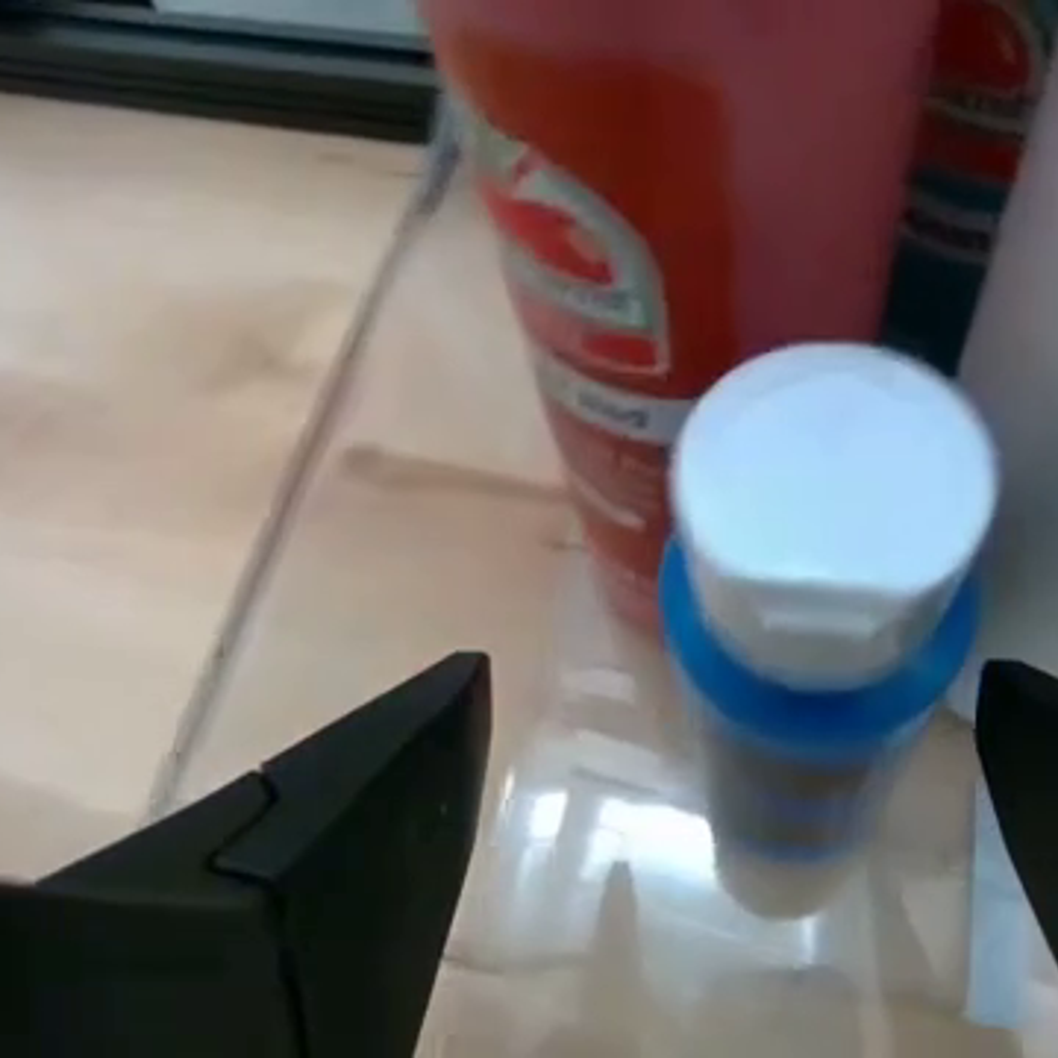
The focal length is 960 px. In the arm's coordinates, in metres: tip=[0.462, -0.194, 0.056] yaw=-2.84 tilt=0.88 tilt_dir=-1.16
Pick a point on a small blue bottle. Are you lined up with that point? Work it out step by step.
Small blue bottle: at (827, 601)
Spot straight below the gripper: (739, 695)
Offset right in the image ≈ 0.008 m
Offset up in the image ≈ -0.005 m (as if seen from straight overhead; perspective puts the point's pixel above the landing spot)
Image right, in the arm's axes = (cos(yaw), sin(yaw)) = (cos(-2.84), sin(-2.84)) = (-0.955, -0.297)
Image up, in the arm's axes = (-sin(yaw), cos(yaw)) = (0.297, -0.955)
Move = offset right × image right + offset up × image up = 0.008 × (-0.955, -0.297) + (-0.005) × (0.297, -0.955) = (-0.009, 0.002) m
New position = tip + move = (0.462, -0.194) + (-0.009, 0.002) = (0.453, -0.192) m
Distance to move = √((-0.009)² + 0.002²) = 0.009 m
Lined up (within 0.02 m)? 0.009 < 0.02, so yes
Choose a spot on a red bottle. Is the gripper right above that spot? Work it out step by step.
Red bottle: at (689, 204)
Spot straight below the gripper: (739, 695)
Offset right in the image ≈ -0.001 m
Offset up in the image ≈ 0.030 m
Image right, in the arm's axes = (cos(yaw), sin(yaw)) = (cos(-2.84), sin(-2.84)) = (-0.955, -0.297)
Image up, in the arm's axes = (-sin(yaw), cos(yaw)) = (0.297, -0.955)
Move = offset right × image right + offset up × image up = -0.001 × (-0.955, -0.297) + 0.030 × (0.297, -0.955) = (0.010, -0.028) m
New position = tip + move = (0.462, -0.194) + (0.010, -0.028) = (0.472, -0.222) m
Distance to move = √(0.010² + (-0.028)²) = 0.030 m
Lined up (within 0.02 m)? 0.030 ≥ 0.02, so no
